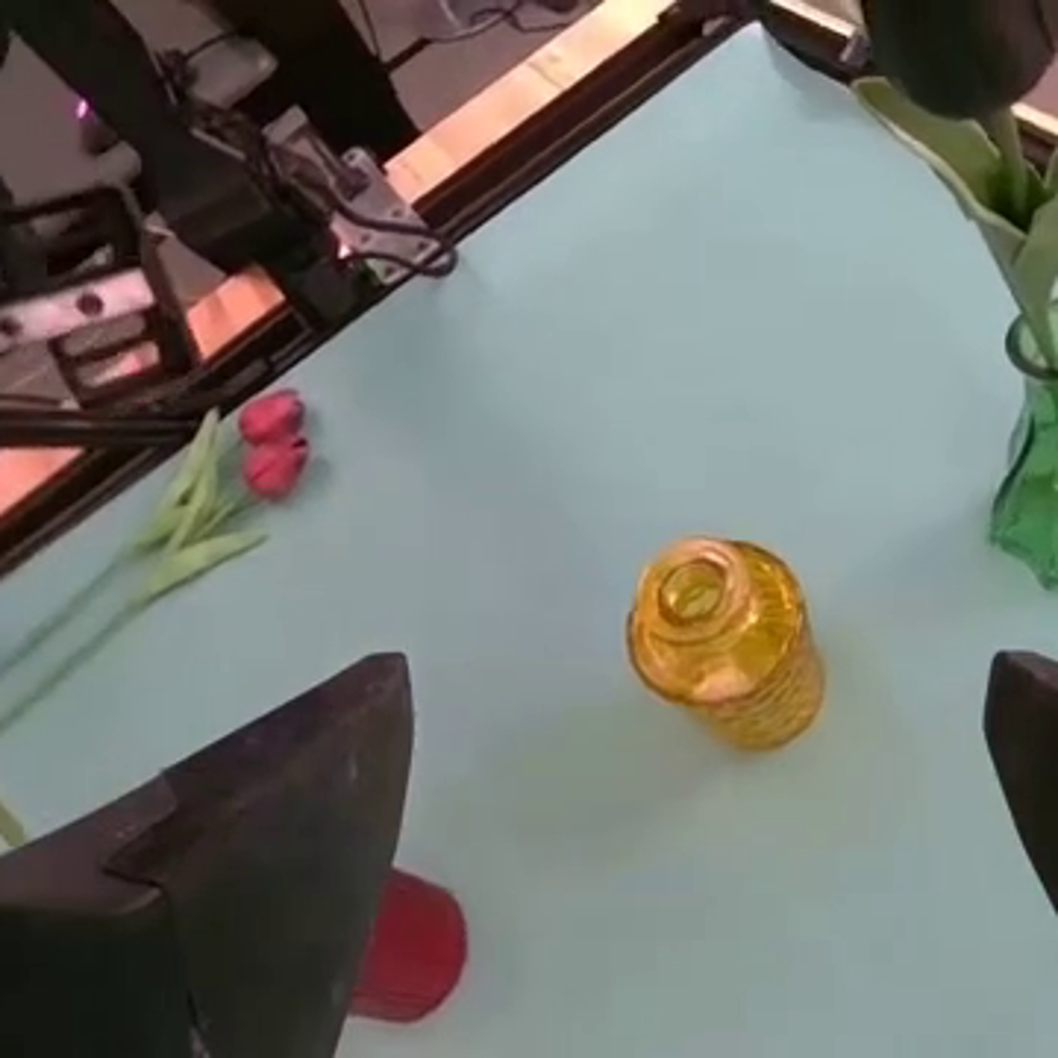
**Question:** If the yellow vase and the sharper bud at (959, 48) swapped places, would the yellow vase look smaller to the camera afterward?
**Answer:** no

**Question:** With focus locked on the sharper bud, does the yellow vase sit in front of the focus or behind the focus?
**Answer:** behind the focus

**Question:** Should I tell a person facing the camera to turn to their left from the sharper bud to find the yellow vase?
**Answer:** no

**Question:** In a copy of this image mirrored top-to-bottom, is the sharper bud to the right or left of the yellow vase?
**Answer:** right

